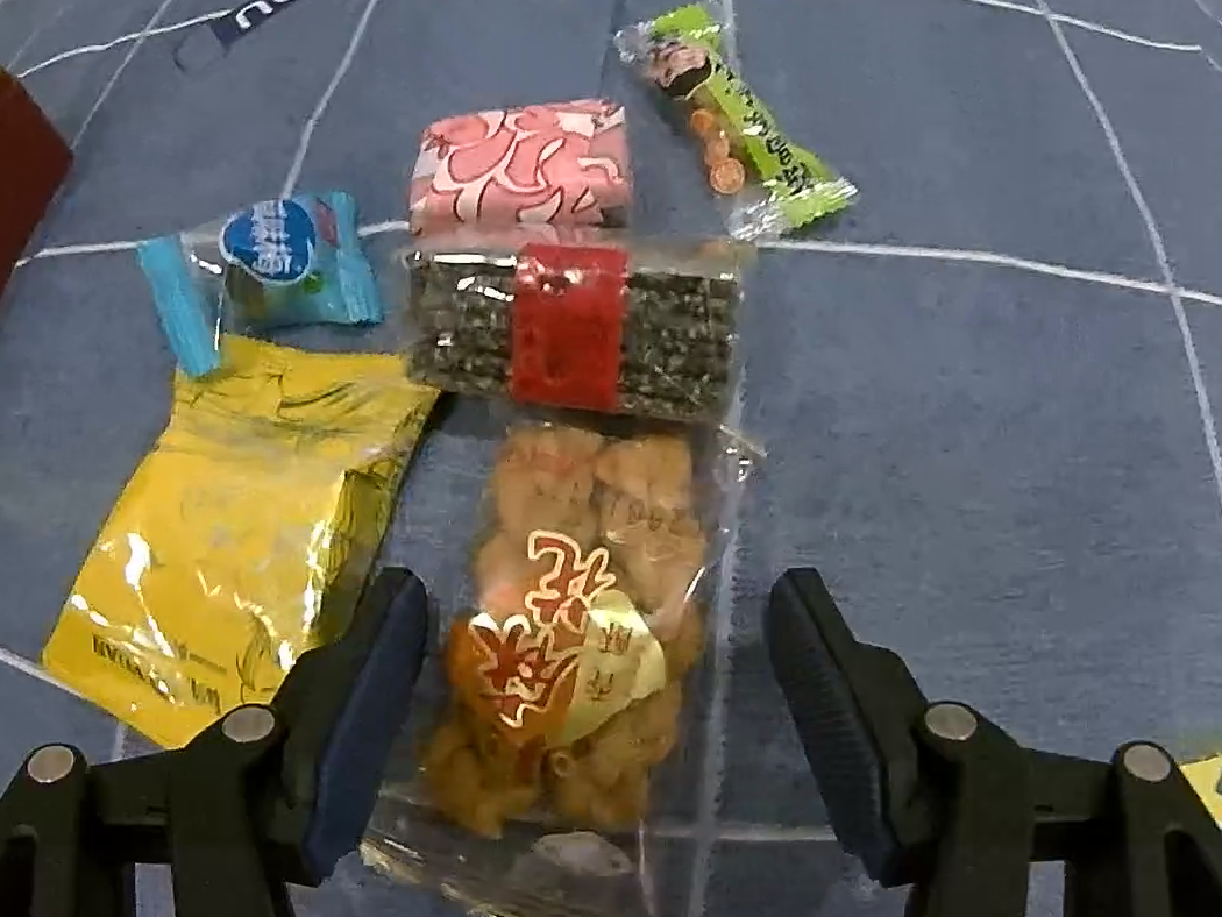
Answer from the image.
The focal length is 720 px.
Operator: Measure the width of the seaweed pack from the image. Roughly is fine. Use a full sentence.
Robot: The seaweed pack is approximately 29 millimetres in width.
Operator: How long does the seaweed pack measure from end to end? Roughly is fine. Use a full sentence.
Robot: The estimated length of the seaweed pack is 56 millimetres.
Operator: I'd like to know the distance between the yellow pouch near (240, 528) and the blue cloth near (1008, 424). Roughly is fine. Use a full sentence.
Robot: The direct distance between the yellow pouch and the blue cloth works out to 157 millimetres.
